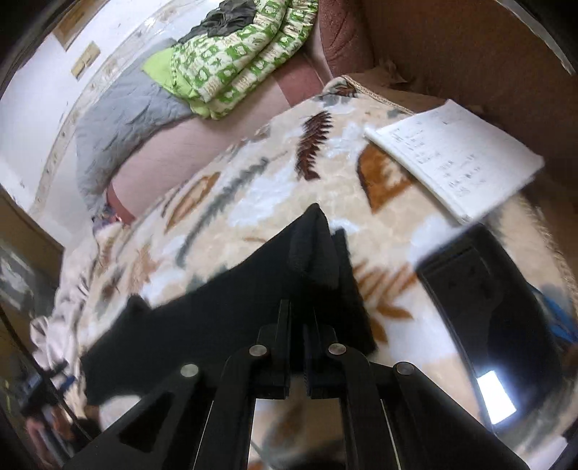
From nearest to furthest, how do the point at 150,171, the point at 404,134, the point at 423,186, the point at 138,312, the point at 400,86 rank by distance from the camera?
the point at 423,186 → the point at 404,134 → the point at 138,312 → the point at 400,86 → the point at 150,171

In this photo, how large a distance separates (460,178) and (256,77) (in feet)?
1.493

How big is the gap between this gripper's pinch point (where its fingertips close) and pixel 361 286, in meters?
0.069

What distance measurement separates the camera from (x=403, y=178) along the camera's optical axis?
20.8cm

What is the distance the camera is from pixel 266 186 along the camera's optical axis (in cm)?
30.4

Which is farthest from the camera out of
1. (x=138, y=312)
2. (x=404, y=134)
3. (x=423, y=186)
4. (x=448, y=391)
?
(x=138, y=312)

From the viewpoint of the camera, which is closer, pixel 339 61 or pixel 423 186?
pixel 423 186

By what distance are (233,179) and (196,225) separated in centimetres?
10.2

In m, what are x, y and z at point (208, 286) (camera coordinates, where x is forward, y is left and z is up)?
(0.244, 0.101, -0.044)

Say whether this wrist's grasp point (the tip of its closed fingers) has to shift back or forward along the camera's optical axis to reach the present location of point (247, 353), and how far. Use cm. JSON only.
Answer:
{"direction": "back", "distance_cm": 5.4}

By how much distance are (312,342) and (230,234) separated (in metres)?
0.224

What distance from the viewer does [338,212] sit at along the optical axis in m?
0.222

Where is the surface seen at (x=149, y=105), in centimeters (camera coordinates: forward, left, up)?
(39.4, 38.0, 37.5)

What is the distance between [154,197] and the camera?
1.932 feet

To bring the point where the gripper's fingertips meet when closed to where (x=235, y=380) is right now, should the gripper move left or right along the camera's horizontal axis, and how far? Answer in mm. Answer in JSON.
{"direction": "left", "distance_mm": 21}

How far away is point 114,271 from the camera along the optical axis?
1.472ft

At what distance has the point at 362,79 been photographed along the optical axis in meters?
0.372

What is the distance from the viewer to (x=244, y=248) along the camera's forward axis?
0.255 m

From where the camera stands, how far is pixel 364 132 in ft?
0.867

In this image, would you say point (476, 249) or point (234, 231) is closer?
point (476, 249)

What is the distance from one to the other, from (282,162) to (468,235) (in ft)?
0.890

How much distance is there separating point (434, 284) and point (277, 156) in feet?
0.977

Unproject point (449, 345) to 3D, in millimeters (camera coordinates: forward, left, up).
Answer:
(117, -109, -67)

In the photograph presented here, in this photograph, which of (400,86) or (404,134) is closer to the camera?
(404,134)

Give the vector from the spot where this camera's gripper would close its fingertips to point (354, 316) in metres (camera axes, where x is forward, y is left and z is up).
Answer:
(0.021, -0.042, -0.012)

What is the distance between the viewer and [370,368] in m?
0.066

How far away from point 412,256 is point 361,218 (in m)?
0.064
